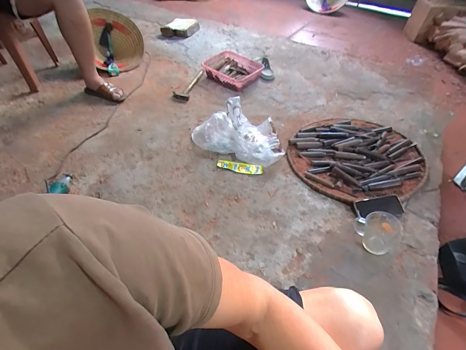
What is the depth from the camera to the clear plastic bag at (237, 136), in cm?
105.9
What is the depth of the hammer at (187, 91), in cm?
144.2
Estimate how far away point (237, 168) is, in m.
1.024
